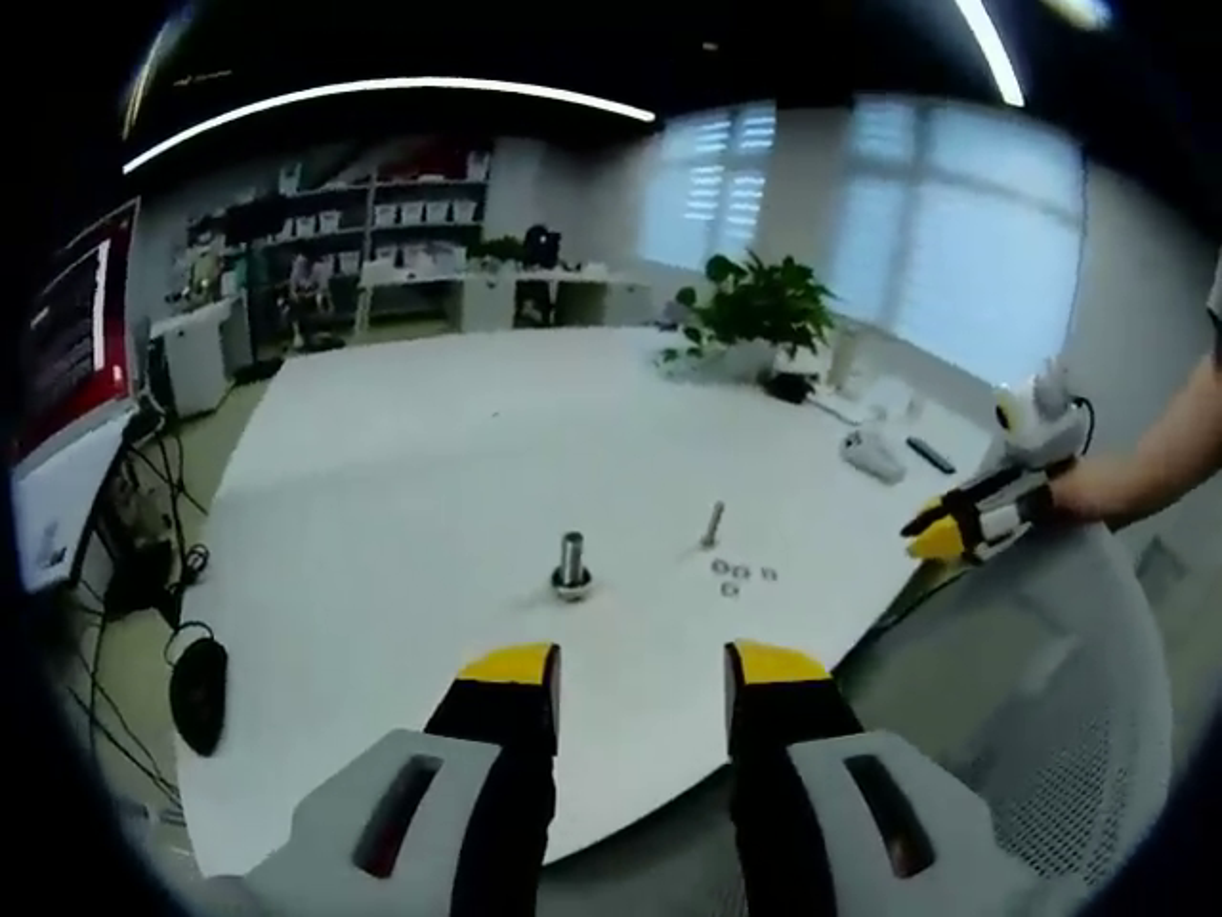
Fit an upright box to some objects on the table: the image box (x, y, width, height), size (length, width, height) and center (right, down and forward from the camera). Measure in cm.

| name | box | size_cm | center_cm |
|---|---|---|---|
| large metal bolt | [552, 531, 40, 71] | [3.1, 1.7, 6.6] | [-3.3, 9.9, 34.2] |

